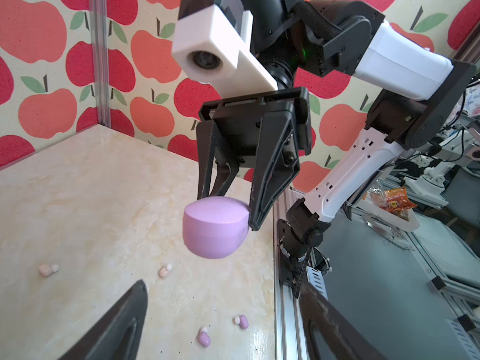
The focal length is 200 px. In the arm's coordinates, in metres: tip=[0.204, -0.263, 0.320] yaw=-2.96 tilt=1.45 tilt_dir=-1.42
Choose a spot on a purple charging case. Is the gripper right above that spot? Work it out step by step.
Purple charging case: at (214, 227)
Where the gripper would land: below the image
Error right in the image ~ -0.007 m
Error up in the image ~ 0.029 m
Image right, in the arm's axes = (cos(yaw), sin(yaw)) = (cos(-2.96), sin(-2.96)) = (-0.984, -0.181)
Image up, in the arm's axes = (-sin(yaw), cos(yaw)) = (0.181, -0.984)
Move = error right * image right + error up * image up = -0.007 * (-0.984, -0.181) + 0.029 * (0.181, -0.984) = (0.012, -0.027) m
Goal = tip + move = (0.204, -0.263) + (0.012, -0.027) = (0.216, -0.290) m
Distance to move = sqrt(0.012**2 + (-0.027)**2) = 0.030 m
Lined up (within 0.02 m)? 0.030 >= 0.02, so no
